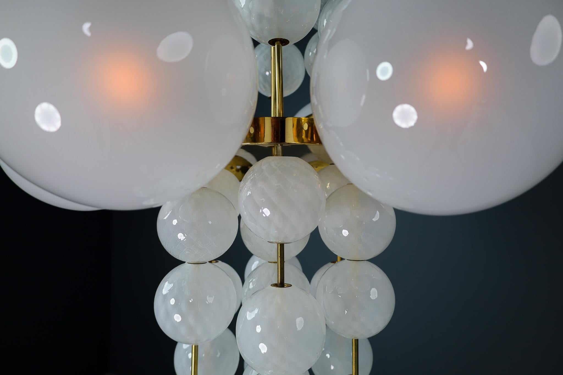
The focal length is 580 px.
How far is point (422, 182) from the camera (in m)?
0.444
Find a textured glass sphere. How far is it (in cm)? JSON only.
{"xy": [281, 199], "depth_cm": 57.3}
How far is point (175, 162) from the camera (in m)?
0.442
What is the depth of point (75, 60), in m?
0.407
